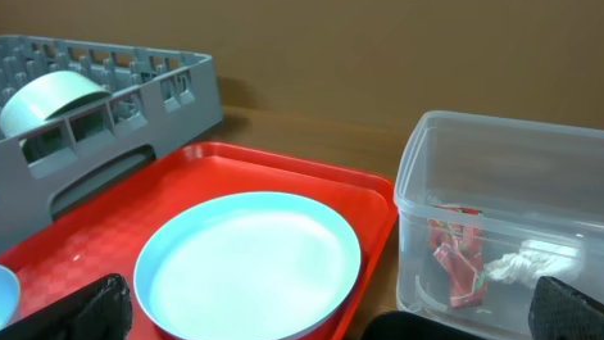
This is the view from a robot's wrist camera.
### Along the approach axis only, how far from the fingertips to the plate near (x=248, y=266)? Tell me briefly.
211 mm more.

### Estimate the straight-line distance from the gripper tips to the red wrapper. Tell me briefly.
It measures 201 mm.

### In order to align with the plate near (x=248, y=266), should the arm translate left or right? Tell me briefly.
Left, I think.

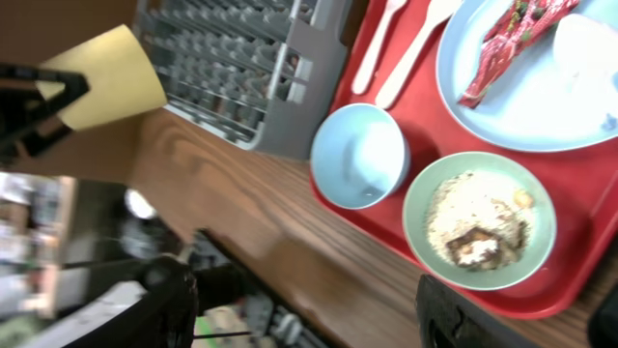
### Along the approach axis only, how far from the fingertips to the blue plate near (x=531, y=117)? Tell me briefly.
209 mm more.

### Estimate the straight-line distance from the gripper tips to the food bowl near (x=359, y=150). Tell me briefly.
It measures 315 mm.

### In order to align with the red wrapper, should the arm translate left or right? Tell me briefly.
Right, I think.

